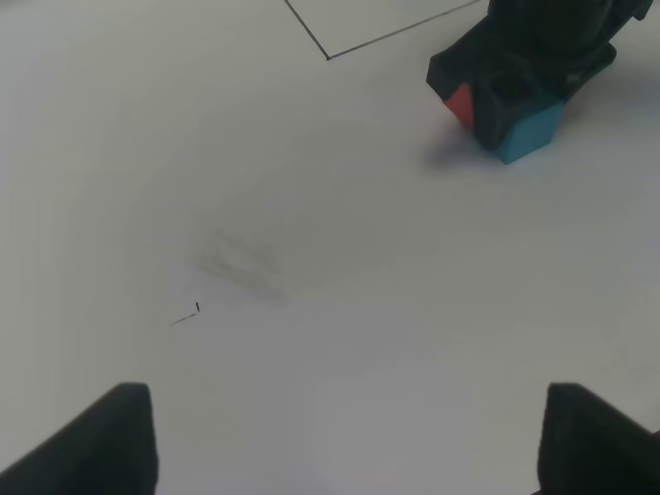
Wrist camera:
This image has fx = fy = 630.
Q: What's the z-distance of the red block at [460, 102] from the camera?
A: about 39.7cm
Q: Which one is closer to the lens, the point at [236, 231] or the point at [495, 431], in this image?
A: the point at [495, 431]
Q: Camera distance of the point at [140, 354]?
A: about 35.7cm
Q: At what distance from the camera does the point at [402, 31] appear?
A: about 48.0cm
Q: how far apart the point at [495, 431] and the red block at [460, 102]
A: about 20.1cm
